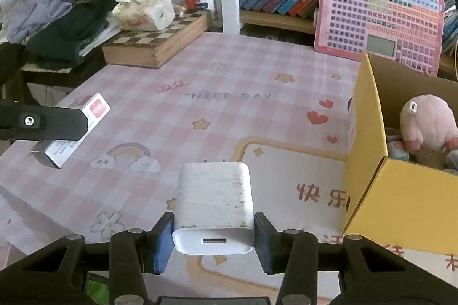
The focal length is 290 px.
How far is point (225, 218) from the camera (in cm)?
12.8
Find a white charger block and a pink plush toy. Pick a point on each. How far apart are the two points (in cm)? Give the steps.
White charger block: at (214, 203), depth ≈ 13.5 cm
Pink plush toy: at (429, 123), depth ≈ 26.7 cm
Gap across the image ≈ 26.6 cm
Depth gap = 26.7 - 13.5 = 13.2 cm
Total distance = √(gap across the image² + depth gap²) = √(26.6² + 13.2²) = 29.7 cm
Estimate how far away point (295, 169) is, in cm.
34.4
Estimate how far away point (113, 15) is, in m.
0.567
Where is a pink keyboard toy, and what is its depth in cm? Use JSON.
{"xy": [380, 20], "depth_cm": 51.5}
